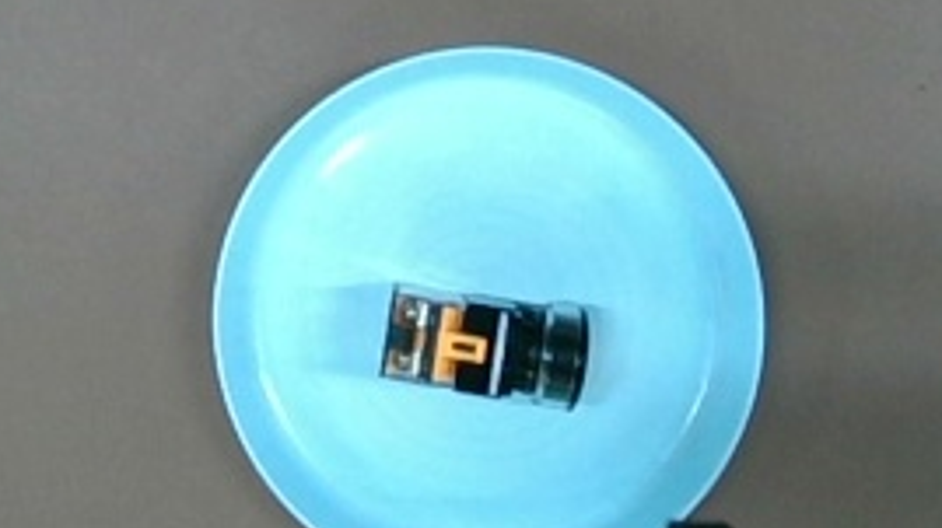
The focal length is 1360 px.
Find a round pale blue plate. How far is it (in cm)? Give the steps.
Location: (513, 173)
Endpoints: (215, 323), (761, 323)
Span in pixels = 761 − 215 = 546 px
Real span ≈ 18.6 cm
Depth = focal length × real span / span in pixels = 1360 × 18.6 / 546 = 46.3 cm
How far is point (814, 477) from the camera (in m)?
0.468
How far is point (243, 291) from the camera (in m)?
0.474
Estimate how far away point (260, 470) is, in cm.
46.0
